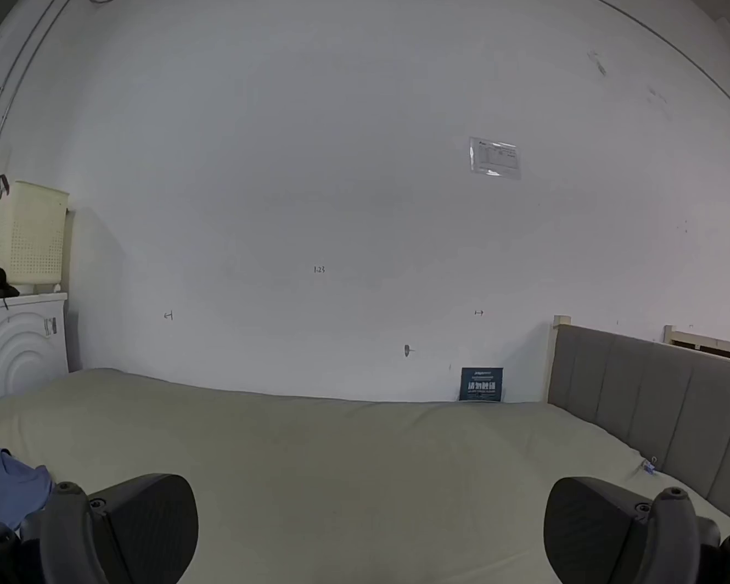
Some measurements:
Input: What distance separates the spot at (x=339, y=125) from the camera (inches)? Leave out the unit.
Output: 44.4
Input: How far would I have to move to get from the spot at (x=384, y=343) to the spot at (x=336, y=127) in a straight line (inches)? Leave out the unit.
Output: 33.9
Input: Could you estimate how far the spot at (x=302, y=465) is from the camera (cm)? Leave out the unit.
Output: 59.7
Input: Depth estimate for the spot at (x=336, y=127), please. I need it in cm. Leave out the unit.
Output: 112.7
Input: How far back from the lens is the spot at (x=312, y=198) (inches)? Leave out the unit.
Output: 44.4
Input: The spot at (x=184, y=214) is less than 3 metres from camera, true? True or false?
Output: True.
